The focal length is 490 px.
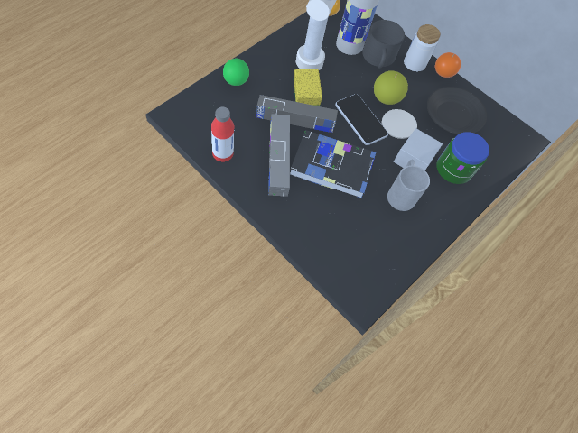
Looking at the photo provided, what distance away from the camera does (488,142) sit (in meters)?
1.265

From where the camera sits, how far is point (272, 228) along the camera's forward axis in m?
1.087

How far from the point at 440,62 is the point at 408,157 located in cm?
32.6

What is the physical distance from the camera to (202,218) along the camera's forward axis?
6.142 feet

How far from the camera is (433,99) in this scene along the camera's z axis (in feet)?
4.221

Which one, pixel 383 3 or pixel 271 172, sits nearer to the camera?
pixel 271 172

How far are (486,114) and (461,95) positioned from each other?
81 mm

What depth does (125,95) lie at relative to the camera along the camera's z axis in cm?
209.5

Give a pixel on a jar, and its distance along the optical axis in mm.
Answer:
[462, 158], 1114 mm

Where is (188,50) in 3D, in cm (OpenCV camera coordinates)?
(-46.7, -77.2, 225.0)

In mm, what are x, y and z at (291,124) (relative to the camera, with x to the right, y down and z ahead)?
(5, -229, 1219)

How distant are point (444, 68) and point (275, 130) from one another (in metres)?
0.495

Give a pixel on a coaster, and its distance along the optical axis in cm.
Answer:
[399,124], 125.5 cm

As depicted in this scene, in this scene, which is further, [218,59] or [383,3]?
[218,59]

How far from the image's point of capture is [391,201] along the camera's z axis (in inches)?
44.89

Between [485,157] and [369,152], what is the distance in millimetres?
252

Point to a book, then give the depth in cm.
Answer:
(332, 163), 115.4 cm

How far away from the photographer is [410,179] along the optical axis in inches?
44.96

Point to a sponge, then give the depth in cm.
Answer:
[307,86], 123.5 cm

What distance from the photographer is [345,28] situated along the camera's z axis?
1.288 meters

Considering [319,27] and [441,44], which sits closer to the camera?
[319,27]
